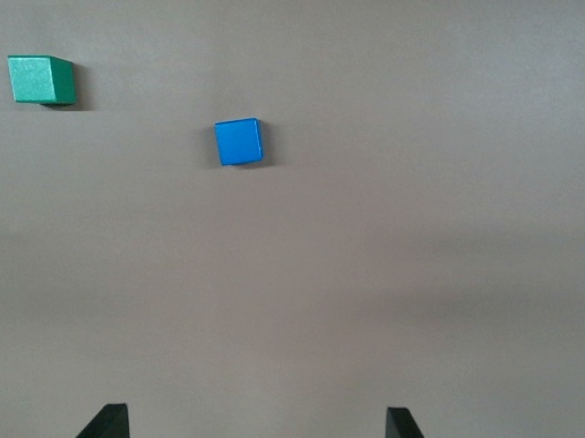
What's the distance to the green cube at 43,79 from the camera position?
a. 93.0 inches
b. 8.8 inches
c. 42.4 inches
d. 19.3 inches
d. 19.3 inches

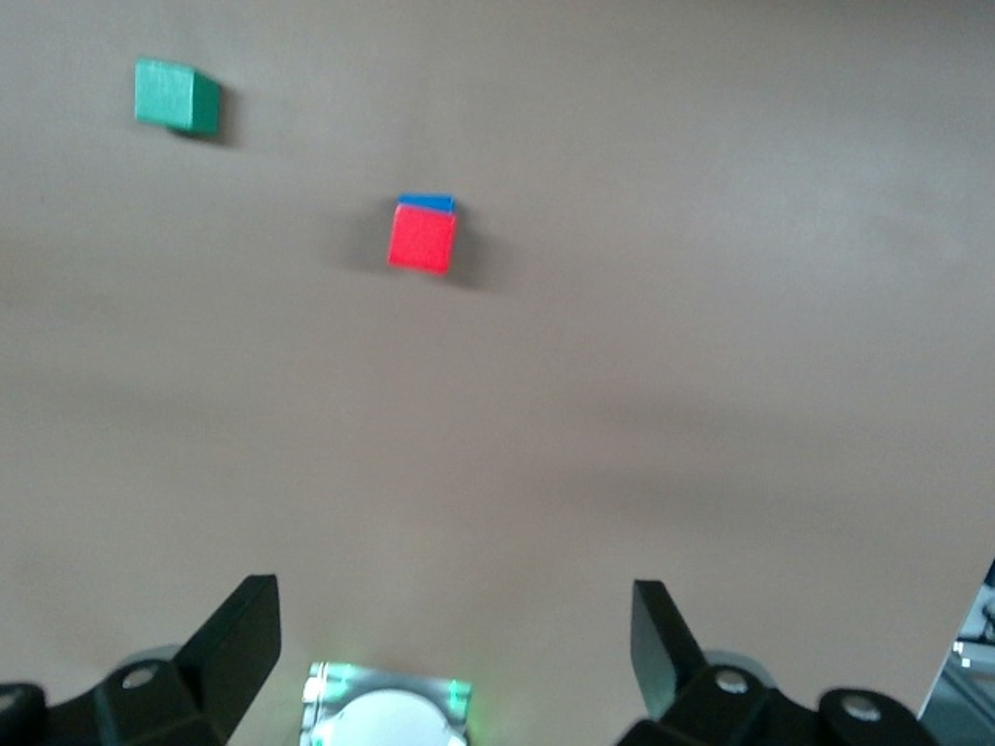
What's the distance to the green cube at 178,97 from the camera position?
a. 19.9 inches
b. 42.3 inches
a. 19.9 inches

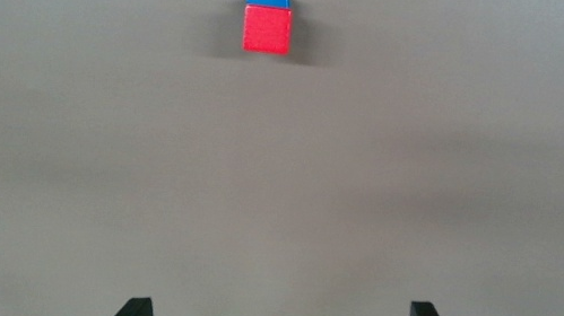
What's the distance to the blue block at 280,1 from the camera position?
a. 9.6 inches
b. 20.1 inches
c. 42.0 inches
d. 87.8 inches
b. 20.1 inches

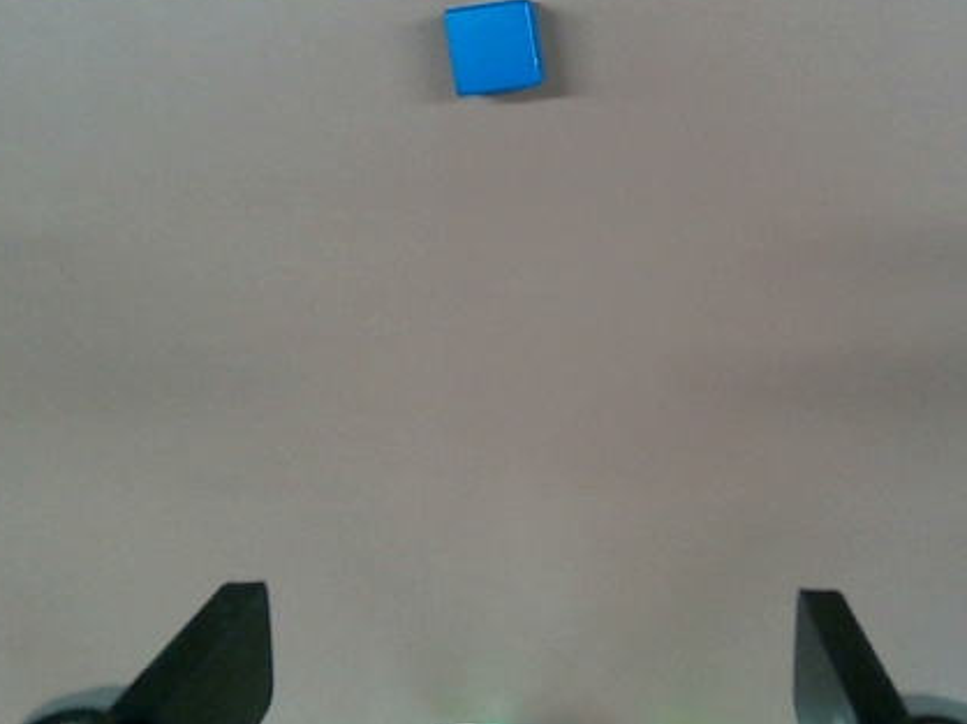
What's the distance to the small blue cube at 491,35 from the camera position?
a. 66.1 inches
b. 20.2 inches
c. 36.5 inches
b. 20.2 inches

